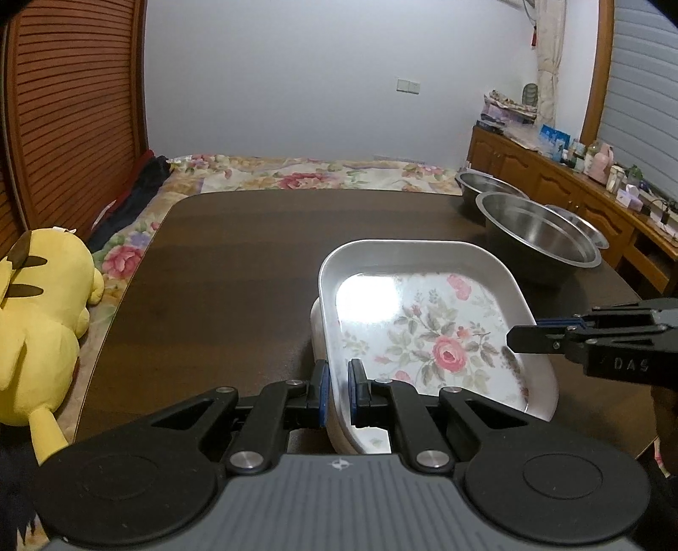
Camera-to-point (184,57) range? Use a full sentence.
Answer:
The distance between the camera and point (184,57) comes out to 139.0 centimetres.
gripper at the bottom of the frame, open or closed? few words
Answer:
Open
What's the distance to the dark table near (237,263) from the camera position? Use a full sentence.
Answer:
The dark table near (237,263) lies at roughly 29.2 centimetres from the camera.
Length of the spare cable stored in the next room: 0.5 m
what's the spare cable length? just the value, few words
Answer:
0.5 m
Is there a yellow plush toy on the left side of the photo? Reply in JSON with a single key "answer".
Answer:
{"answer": "yes"}
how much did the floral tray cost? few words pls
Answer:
Can't tell from the photo
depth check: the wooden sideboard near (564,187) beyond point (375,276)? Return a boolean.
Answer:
True
